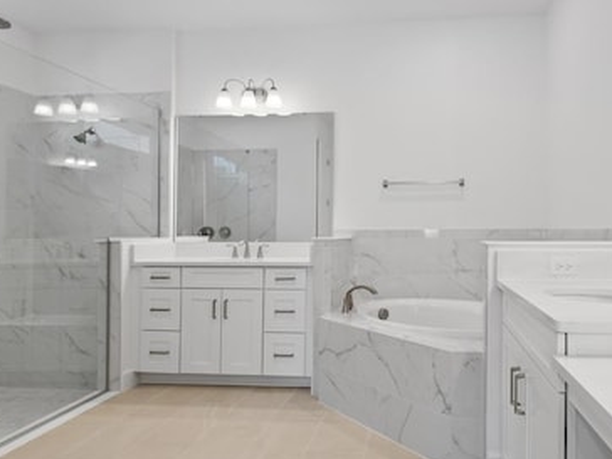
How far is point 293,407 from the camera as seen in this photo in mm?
2909

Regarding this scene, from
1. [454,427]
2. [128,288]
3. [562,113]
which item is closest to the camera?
[454,427]

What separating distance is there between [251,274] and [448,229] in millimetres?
1465

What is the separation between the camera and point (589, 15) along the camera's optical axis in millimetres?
2376

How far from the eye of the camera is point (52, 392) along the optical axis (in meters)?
3.07

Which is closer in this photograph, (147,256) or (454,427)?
(454,427)

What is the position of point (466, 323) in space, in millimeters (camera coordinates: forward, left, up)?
(3098, -1095, -636)

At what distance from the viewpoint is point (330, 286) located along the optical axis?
3.12 metres

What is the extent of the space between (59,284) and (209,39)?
83.9 inches

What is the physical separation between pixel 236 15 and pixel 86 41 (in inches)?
51.4

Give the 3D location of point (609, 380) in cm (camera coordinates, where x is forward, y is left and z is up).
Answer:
(82, -57, -28)

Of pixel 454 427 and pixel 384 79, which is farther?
pixel 384 79

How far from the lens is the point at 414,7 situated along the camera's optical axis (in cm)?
333

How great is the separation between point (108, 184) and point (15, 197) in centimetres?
63

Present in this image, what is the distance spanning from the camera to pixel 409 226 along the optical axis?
11.6 ft

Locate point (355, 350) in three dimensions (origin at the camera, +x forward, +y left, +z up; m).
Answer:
(2.64, -0.29, -0.68)

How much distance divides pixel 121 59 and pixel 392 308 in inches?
114

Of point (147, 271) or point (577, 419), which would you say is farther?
point (147, 271)

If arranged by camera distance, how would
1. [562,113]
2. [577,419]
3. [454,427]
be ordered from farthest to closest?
[562,113], [454,427], [577,419]

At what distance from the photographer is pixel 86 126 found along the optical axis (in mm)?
3469

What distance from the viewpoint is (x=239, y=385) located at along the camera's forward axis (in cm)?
335

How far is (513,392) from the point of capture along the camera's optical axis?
4.92ft

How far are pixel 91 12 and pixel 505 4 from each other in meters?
2.98
